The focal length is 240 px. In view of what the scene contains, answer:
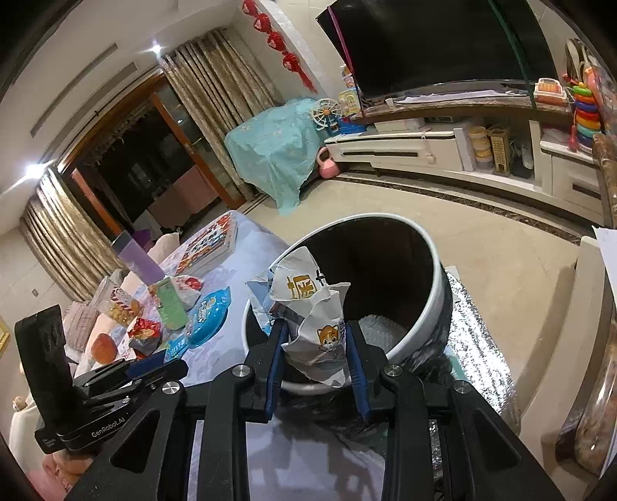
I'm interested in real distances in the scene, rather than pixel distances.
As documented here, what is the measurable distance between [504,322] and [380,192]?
1.048 m

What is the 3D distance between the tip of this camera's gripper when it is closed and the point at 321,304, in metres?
0.027

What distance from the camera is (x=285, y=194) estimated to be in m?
1.834

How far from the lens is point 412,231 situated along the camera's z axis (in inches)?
8.19

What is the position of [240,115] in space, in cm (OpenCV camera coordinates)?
(-82.9, -171.8, 223.4)

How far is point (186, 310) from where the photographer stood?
1.234ft

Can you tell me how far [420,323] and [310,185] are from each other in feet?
6.563

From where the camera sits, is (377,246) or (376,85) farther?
(376,85)

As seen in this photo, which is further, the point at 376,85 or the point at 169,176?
the point at 169,176

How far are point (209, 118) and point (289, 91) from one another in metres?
0.926

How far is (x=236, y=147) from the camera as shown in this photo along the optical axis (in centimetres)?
209.2

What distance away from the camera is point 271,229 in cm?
177.5

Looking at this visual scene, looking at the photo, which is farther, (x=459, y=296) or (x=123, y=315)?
(x=123, y=315)

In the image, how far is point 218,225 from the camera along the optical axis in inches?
22.05

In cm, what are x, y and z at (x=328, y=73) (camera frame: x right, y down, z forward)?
(12.6, -159.3, 149.0)

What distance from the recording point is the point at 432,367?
0.136 m

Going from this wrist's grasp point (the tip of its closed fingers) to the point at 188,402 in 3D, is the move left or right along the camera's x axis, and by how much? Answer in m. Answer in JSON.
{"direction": "left", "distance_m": 0.044}

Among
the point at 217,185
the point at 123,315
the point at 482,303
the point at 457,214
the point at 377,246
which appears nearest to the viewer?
the point at 377,246

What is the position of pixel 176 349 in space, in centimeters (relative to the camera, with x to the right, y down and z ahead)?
(-12.5, 7.7, 18.1)

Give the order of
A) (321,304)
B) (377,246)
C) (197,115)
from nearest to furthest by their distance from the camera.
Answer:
(321,304) → (377,246) → (197,115)

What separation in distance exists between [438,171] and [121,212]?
4021mm

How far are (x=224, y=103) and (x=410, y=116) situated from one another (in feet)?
7.103

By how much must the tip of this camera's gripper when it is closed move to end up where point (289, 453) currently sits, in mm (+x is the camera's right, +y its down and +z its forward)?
(-20, 113, 14)

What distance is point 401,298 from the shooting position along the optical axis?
0.284 metres

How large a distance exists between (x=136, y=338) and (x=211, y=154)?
274.4 cm

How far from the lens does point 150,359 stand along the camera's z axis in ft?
0.572

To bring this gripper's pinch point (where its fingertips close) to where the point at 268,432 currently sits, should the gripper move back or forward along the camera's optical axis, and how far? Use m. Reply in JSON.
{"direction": "forward", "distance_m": 0.031}
